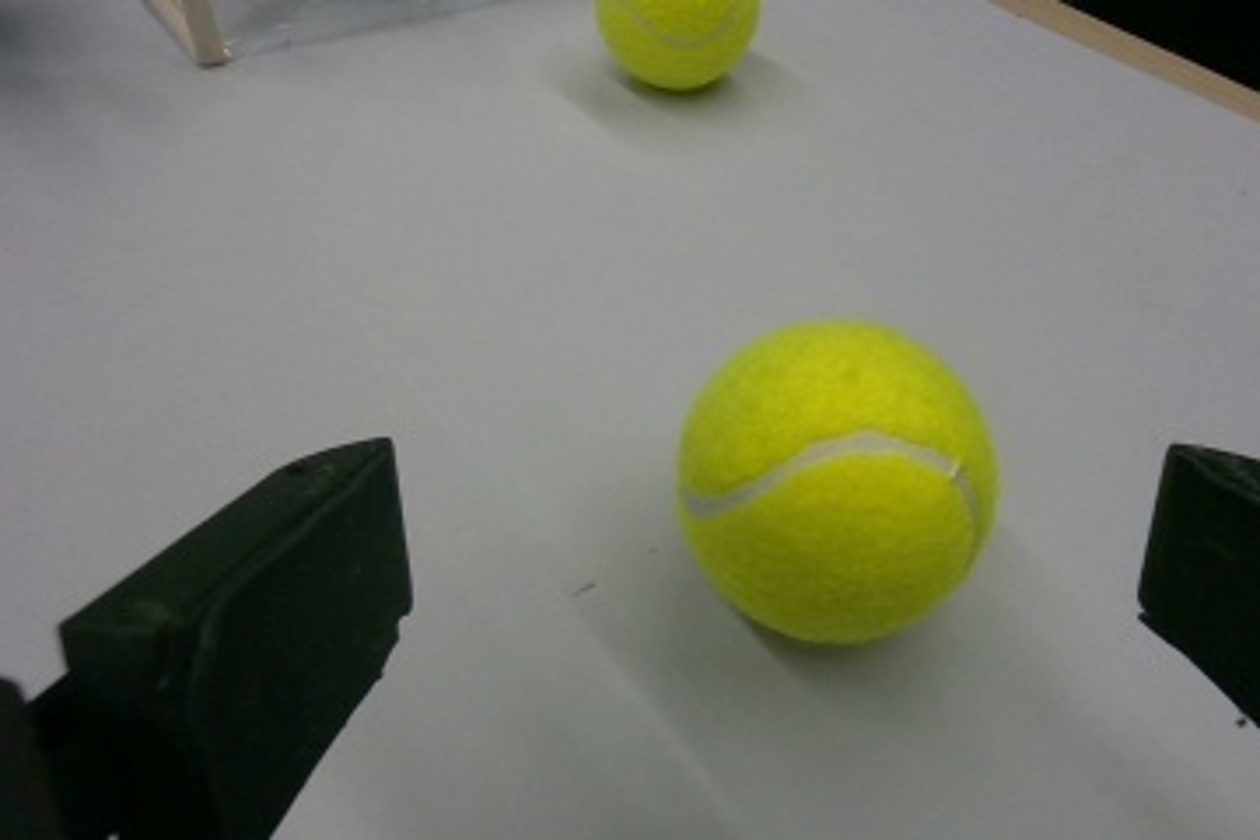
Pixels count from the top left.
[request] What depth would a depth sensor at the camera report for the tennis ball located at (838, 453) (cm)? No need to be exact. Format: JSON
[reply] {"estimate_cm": 13}
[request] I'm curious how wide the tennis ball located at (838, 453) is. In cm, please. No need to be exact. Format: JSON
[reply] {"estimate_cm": 6}
